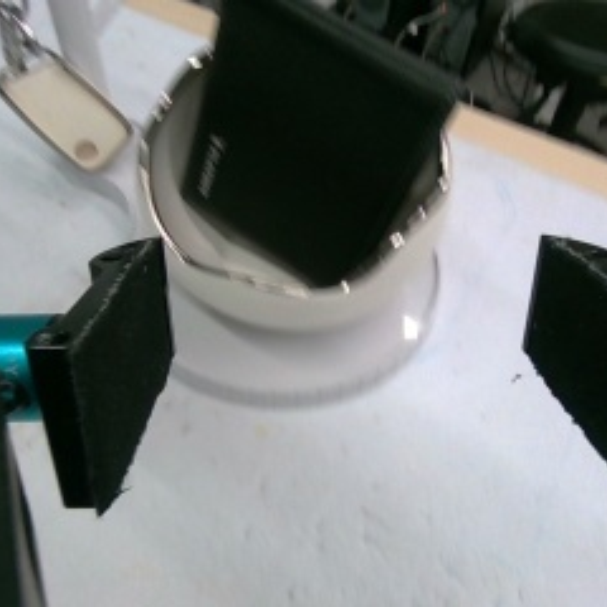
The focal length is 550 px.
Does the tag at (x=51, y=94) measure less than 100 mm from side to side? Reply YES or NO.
YES
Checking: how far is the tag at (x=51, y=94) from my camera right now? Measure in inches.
12.0 in or so.
